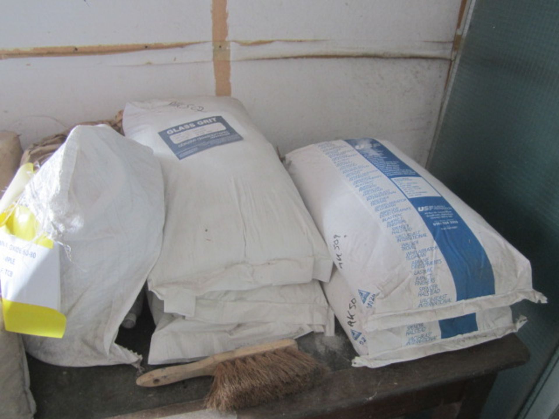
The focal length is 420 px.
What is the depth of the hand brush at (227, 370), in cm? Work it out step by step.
Opposite edges: (138, 386), (298, 346)
True span across the line of sight ≈ 25.6 cm
Apparent span = sqrt((298 - 138)^2 + (386 - 346)^2) = 165 px
Depth = focal length * true span / apparent span = 420 * 25.6 / 165 = 65.2 cm
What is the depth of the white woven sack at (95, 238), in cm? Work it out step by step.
Opposite edges: (91, 124), (95, 366)
True span across the line of sight ≈ 35.8 cm
Apparent span = sqrt((95 - 91)^2 + (366 - 124)^2) = 242 px
Depth = focal length * true span / apparent span = 420 * 35.8 / 242 = 62.1 cm
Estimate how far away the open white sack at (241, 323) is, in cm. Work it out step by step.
Opposite edges: (154, 328), (334, 317)
True span across the line of sight ≈ 31.2 cm
Apparent span = sqrt((334 - 154)^2 + (328 - 317)^2) = 180 px
Depth = focal length * true span / apparent span = 420 * 31.2 / 180 = 72.8 cm
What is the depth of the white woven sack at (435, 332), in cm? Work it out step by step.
Opposite edges: (323, 285), (522, 327)
True span across the line of sight ≈ 34.8 cm
Apparent span = sqrt((522 - 323)^2 + (327 - 285)^2) = 203 px
Depth = focal length * true span / apparent span = 420 * 34.8 / 203 = 72.0 cm
